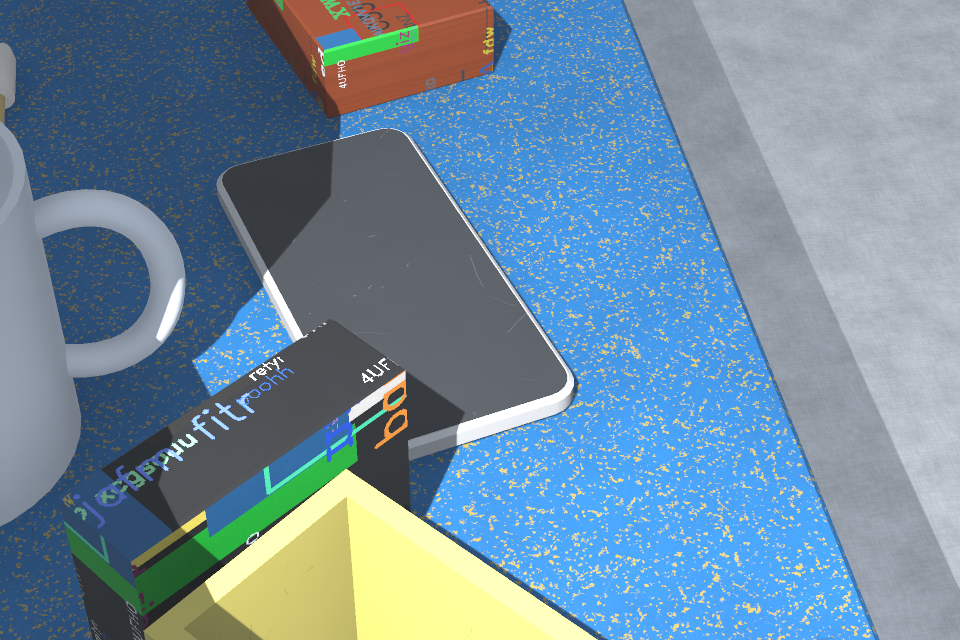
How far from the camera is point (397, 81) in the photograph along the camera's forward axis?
62.8cm

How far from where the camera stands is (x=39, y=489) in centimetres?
48.8

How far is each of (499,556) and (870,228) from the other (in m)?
1.488

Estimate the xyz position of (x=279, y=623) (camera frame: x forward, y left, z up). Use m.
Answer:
(0.401, 0.047, -0.071)

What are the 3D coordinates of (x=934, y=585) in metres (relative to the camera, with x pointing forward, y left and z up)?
(1.527, -0.403, -0.236)

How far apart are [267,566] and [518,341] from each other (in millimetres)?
161

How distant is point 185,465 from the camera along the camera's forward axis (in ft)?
1.336

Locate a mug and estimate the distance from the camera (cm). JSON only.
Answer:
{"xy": [36, 328], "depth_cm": 46.4}

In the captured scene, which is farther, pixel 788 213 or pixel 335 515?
pixel 788 213

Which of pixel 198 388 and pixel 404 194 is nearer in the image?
pixel 198 388

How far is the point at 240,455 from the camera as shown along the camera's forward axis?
410 millimetres

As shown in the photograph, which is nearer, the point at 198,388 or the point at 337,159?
the point at 198,388

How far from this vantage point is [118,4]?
682 millimetres

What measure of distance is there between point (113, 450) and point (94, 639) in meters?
0.081

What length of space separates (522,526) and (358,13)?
0.742 ft

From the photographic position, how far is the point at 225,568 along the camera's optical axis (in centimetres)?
38.2

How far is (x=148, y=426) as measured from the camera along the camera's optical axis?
51.2cm

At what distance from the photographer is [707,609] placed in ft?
1.516
